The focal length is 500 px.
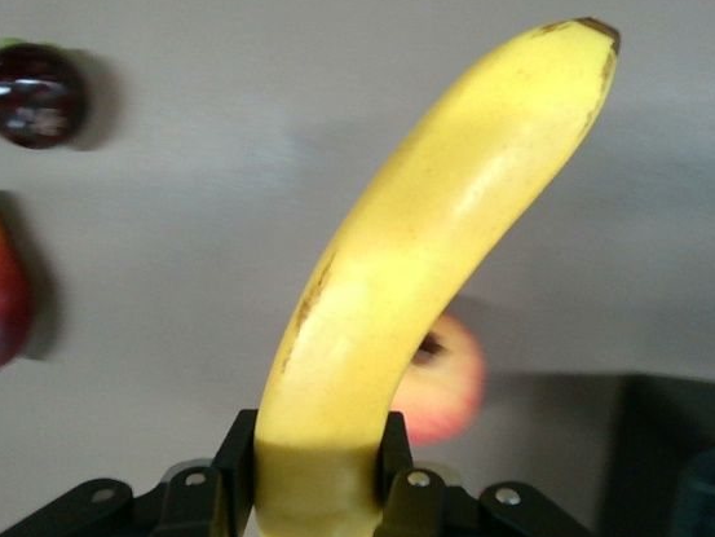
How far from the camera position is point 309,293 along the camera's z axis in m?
0.121

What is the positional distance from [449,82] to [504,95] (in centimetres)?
18.8

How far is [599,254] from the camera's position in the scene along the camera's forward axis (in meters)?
0.290

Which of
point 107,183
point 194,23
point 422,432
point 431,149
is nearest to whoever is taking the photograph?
point 431,149

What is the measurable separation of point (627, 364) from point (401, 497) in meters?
0.243

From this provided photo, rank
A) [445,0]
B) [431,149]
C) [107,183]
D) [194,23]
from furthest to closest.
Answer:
1. [107,183]
2. [194,23]
3. [445,0]
4. [431,149]

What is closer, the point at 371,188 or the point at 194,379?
the point at 371,188

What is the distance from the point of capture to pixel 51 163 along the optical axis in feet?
1.097

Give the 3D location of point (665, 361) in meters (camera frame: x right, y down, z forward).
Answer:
(0.181, 0.055, 0.296)

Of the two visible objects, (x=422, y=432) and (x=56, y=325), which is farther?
(x=56, y=325)

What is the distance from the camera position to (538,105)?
0.109 metres

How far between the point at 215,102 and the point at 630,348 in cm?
29.2

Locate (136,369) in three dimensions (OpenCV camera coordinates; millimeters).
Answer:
(-158, 72, 355)

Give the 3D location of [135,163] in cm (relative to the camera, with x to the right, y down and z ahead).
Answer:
(-14.6, -6.9, 32.4)

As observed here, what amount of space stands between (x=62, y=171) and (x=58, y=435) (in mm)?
201

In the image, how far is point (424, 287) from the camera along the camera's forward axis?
0.115 meters

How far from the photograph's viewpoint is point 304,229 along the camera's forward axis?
0.314 meters

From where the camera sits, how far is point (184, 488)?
4.42 inches

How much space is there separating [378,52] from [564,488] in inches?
11.55

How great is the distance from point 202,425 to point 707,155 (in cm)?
35.7

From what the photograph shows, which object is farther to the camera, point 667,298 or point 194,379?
point 194,379

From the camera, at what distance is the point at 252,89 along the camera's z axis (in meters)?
0.303

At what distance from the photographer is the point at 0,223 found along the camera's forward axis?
34.7cm
